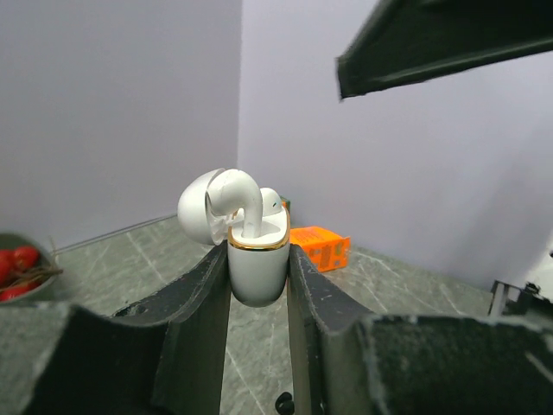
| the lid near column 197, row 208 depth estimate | 11cm. |
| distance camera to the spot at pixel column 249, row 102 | 94cm. |
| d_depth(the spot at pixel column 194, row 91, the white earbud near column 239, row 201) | 72cm. |
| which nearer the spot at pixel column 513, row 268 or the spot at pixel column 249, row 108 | The spot at pixel column 513, row 268. |
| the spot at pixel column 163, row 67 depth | 76cm. |
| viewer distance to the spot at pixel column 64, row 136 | 65cm. |
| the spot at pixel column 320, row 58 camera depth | 78cm. |
